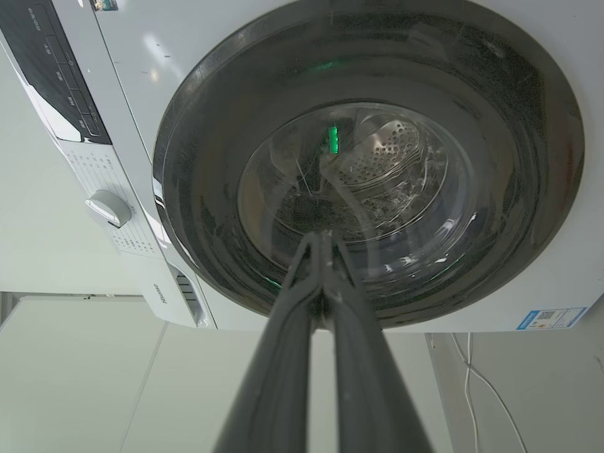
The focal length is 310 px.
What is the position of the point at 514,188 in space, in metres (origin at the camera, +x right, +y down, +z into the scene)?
(0.240, -0.043, 0.336)

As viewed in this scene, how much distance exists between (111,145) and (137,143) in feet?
0.129

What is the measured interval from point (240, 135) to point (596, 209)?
47.6cm

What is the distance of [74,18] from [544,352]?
1.007 m

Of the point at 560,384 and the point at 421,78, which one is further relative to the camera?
the point at 560,384

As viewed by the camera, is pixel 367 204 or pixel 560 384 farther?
pixel 560 384

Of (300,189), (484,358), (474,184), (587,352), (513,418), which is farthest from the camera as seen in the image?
(484,358)

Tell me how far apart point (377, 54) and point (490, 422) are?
3.685 feet

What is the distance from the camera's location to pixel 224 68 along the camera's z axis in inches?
10.62

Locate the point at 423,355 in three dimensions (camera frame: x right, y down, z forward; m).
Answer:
(0.541, 0.575, 1.352)

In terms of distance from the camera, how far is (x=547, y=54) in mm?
263

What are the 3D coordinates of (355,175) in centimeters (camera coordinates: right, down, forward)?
(7.3, -6.9, 41.8)

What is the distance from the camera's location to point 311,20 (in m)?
0.241

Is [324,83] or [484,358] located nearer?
[324,83]

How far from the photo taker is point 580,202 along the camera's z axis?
0.384m

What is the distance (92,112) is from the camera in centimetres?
36.5

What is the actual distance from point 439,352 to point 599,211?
108.9 cm

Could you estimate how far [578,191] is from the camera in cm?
37.4

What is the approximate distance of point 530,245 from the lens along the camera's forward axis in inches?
15.00

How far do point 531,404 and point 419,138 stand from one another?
31.02 inches

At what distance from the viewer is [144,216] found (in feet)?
1.480

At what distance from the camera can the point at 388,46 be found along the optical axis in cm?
25.2

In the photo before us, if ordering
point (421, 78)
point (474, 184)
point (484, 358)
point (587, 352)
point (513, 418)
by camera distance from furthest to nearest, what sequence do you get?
point (484, 358) → point (513, 418) → point (587, 352) → point (474, 184) → point (421, 78)
